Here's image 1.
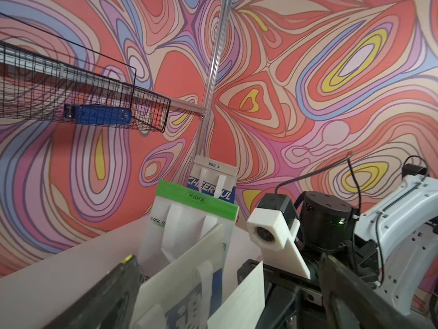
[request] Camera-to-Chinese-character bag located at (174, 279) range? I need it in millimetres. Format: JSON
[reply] {"answer_mm": 232}
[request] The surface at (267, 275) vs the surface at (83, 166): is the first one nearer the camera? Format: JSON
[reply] {"answer": true}
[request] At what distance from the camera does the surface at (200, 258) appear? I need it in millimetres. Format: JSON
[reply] {"answer_mm": 273}
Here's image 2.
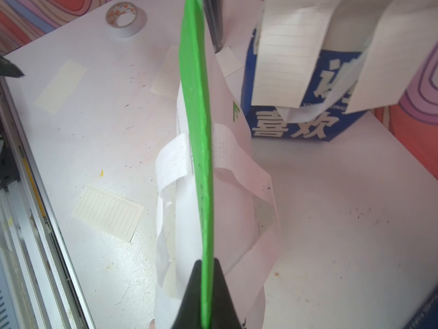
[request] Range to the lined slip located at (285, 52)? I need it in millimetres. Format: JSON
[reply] {"answer_mm": 233}
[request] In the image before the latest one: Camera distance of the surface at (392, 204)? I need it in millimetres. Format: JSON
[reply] {"answer_mm": 322}
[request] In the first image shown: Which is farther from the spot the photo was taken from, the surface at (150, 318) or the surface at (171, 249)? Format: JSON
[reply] {"answer": "surface at (171, 249)"}
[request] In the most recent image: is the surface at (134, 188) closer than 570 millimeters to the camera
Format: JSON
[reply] {"answer": true}
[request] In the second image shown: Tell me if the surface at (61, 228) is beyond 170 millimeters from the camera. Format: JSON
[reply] {"answer": true}
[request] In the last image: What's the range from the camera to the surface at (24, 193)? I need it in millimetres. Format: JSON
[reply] {"answer_mm": 373}
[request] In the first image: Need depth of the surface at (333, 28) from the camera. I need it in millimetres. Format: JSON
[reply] {"answer_mm": 636}
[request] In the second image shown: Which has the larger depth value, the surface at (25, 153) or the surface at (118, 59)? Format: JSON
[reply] {"answer": "surface at (118, 59)"}
